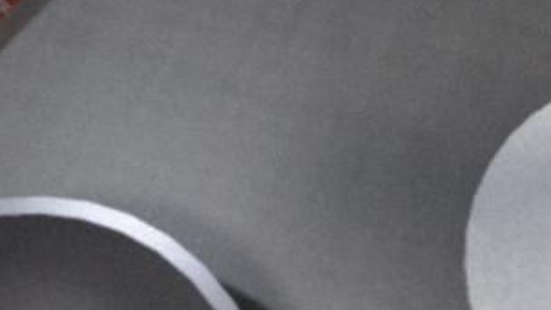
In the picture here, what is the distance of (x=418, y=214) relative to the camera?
0.13m

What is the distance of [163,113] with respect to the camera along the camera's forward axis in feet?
0.50

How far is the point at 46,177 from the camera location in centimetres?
15.0

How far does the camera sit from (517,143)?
131mm

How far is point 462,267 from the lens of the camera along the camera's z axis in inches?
5.03

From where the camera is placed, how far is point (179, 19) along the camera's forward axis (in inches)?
6.29
